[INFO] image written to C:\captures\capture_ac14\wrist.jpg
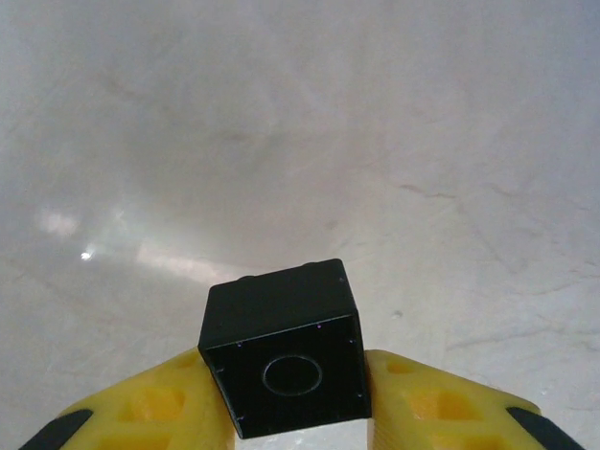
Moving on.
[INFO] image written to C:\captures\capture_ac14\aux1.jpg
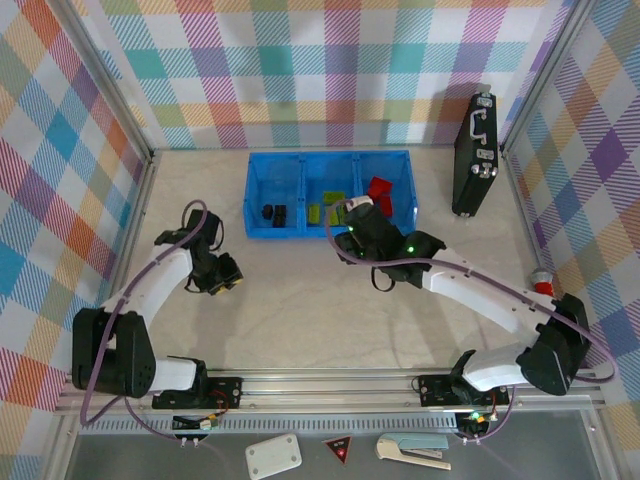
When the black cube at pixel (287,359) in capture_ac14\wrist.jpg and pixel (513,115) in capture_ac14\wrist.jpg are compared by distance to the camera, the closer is the black cube at pixel (287,359) in capture_ac14\wrist.jpg.
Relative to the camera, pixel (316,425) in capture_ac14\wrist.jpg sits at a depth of 8.3 centimetres.
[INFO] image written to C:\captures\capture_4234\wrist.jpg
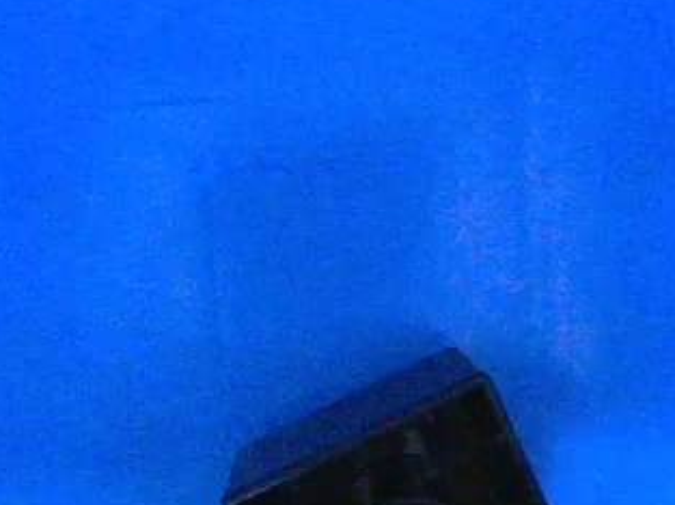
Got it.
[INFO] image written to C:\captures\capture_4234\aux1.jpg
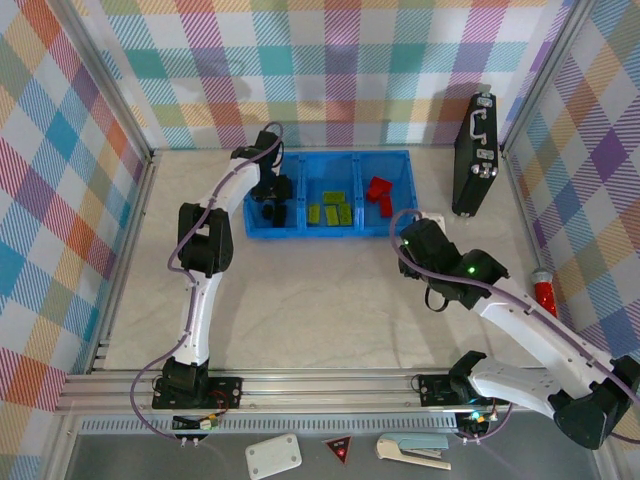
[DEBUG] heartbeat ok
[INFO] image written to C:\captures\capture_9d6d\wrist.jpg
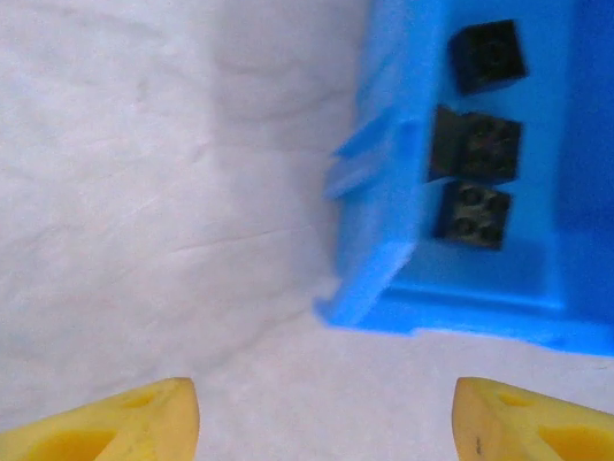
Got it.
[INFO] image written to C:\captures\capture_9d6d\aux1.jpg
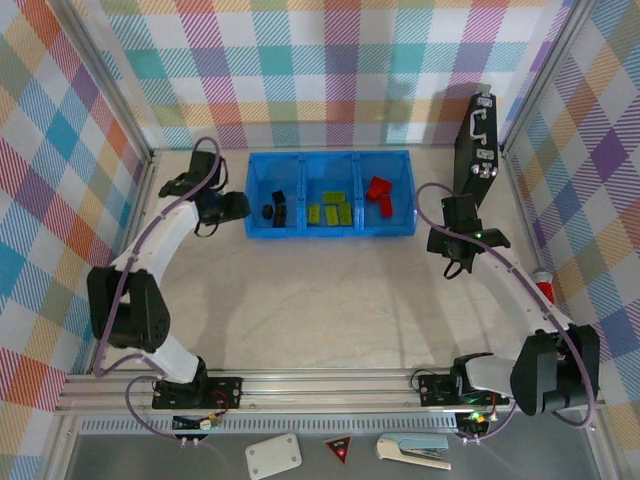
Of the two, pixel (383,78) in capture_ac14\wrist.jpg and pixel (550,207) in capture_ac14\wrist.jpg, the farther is pixel (550,207) in capture_ac14\wrist.jpg.
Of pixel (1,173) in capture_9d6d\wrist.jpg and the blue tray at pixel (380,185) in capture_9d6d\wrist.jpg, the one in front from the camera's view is the blue tray at pixel (380,185) in capture_9d6d\wrist.jpg.
